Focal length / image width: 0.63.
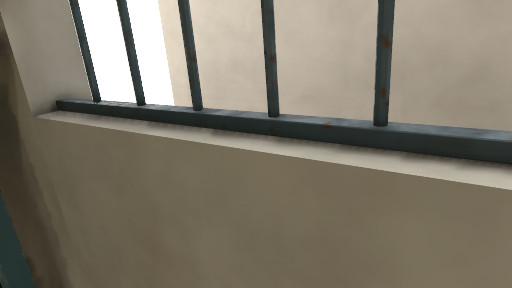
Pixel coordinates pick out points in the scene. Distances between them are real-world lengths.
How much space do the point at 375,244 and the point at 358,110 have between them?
2657 millimetres

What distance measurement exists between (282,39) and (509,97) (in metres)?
1.791

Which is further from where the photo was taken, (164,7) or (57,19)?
(164,7)

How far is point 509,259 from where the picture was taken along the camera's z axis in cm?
23.8

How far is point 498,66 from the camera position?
2192 mm

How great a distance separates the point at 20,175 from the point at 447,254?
826mm

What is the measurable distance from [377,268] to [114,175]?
397 mm

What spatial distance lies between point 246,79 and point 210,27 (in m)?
0.666

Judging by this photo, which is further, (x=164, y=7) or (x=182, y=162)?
(x=164, y=7)

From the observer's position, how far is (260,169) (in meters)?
0.341

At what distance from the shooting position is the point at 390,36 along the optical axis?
0.939 feet

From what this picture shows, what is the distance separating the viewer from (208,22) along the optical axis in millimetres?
3373

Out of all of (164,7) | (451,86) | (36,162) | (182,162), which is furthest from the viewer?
(164,7)

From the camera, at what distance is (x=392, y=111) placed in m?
2.656

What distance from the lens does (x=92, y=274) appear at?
0.681 meters

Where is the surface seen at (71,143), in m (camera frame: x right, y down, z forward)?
(-0.312, -0.001, 0.550)

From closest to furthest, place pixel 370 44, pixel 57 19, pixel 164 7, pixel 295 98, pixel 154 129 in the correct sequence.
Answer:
pixel 154 129
pixel 57 19
pixel 370 44
pixel 295 98
pixel 164 7

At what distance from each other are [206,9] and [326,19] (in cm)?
130.7

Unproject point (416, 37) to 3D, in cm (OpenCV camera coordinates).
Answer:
(118.5, -78.7, 239.9)

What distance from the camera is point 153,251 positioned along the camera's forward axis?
51.4 centimetres

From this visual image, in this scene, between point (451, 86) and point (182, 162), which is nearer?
point (182, 162)

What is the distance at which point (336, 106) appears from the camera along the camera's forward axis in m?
2.903

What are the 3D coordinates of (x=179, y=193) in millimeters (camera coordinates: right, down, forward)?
(-101, 66, 430)
